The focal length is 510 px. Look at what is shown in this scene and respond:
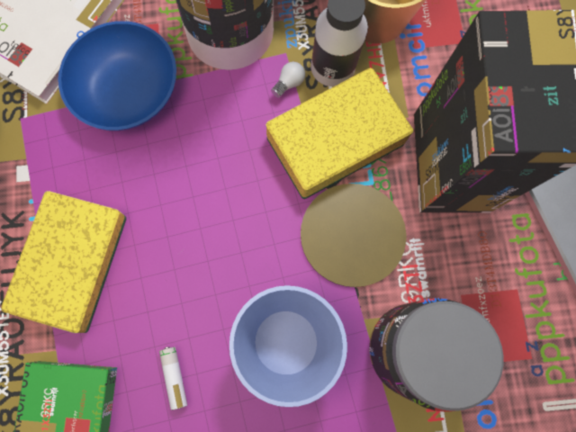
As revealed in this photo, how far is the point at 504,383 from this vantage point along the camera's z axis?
1.478ft

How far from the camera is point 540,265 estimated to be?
0.474m

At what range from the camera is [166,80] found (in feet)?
1.613

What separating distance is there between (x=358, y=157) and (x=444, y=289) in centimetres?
14.0

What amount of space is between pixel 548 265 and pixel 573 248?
2.4cm

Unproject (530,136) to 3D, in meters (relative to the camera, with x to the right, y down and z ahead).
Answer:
(0.148, -0.049, 0.324)

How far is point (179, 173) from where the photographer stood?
0.485 meters

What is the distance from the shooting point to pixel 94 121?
0.475 m

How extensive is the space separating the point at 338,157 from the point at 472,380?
0.674 ft

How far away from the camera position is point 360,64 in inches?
20.23

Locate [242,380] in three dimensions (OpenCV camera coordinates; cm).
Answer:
(-3.3, 11.8, 36.7)

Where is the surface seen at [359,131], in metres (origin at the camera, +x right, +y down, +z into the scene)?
(0.063, -0.075, 0.460)

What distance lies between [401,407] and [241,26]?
0.354 metres

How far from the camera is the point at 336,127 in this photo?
0.461 metres

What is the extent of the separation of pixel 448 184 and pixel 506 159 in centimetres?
6.9

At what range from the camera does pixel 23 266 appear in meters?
0.436

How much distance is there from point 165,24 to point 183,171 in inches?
6.27

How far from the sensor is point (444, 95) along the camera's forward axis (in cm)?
41.2
